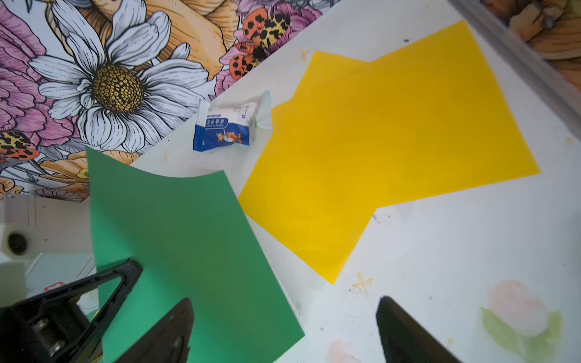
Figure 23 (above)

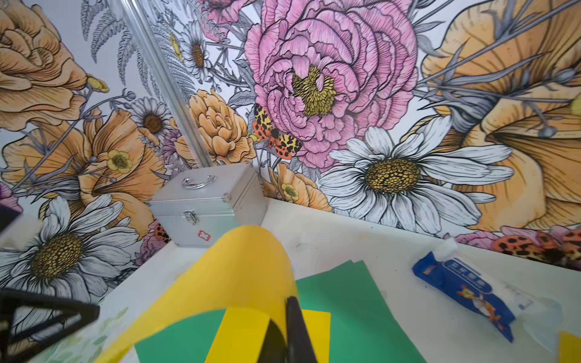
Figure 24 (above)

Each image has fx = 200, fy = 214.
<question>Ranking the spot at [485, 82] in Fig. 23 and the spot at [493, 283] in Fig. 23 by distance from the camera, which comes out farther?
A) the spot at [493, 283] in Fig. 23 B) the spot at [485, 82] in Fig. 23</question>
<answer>B</answer>
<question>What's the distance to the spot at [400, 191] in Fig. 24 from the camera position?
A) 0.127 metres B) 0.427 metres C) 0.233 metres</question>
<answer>B</answer>
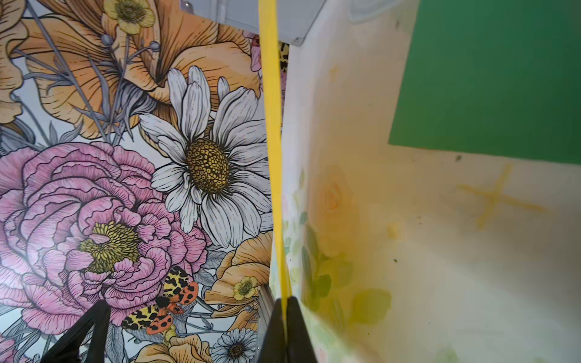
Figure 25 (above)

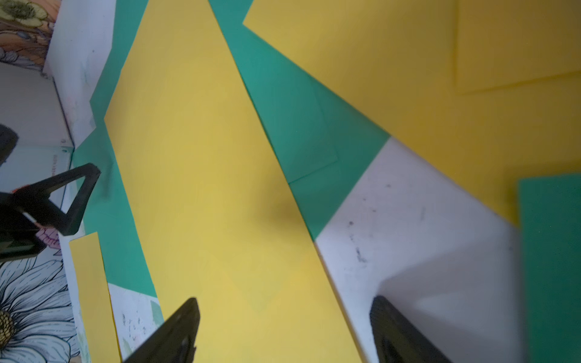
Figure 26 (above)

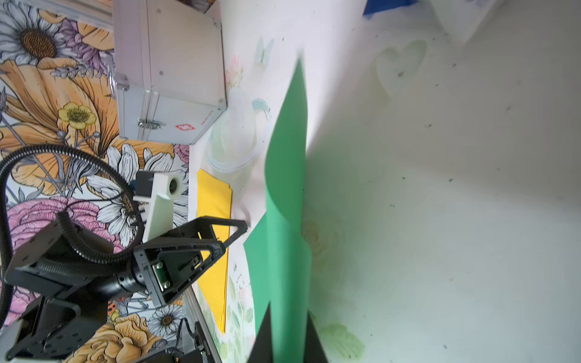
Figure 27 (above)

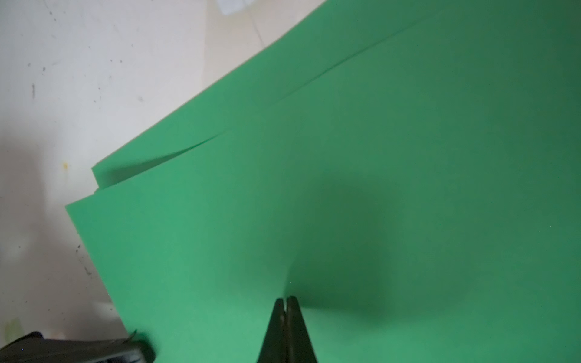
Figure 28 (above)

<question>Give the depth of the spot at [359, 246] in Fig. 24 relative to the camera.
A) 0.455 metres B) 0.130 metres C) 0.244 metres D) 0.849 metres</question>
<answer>A</answer>
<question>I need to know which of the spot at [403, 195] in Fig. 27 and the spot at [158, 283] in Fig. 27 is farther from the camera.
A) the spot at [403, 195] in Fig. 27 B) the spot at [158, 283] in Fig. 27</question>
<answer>B</answer>
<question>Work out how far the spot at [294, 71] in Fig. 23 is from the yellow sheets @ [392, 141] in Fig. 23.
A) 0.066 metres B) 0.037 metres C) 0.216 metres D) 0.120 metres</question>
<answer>C</answer>
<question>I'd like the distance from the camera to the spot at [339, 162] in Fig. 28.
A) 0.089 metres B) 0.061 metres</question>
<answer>A</answer>
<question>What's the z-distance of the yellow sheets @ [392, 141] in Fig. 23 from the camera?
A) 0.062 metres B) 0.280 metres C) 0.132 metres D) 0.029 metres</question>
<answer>B</answer>
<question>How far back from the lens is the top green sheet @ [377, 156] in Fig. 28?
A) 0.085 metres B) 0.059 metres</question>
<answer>A</answer>
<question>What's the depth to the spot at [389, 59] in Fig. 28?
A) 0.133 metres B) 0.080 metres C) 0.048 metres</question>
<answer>B</answer>
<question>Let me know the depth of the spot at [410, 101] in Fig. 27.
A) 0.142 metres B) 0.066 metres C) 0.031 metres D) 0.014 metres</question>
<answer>A</answer>
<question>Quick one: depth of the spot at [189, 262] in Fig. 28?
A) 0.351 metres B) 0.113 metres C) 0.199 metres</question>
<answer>B</answer>
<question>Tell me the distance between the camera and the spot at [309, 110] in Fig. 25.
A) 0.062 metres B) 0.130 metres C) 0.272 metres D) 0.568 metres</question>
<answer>C</answer>
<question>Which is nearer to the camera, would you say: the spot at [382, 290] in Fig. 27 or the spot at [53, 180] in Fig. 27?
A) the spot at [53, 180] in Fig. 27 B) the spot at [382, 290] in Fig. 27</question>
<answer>B</answer>
